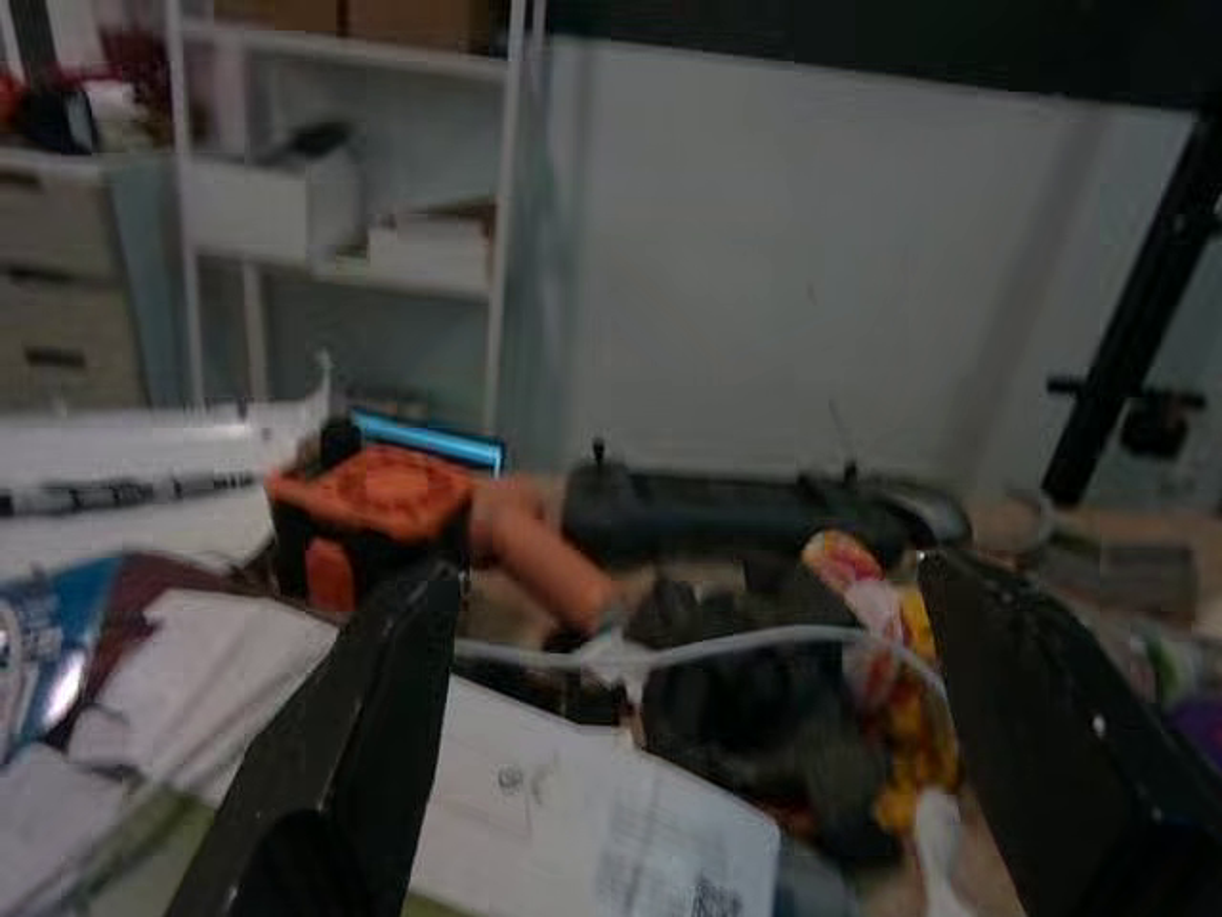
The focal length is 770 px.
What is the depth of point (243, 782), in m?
0.066
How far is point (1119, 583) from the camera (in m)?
0.443
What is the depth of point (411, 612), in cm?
8.6
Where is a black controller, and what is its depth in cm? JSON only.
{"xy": [625, 516], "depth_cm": 43.2}
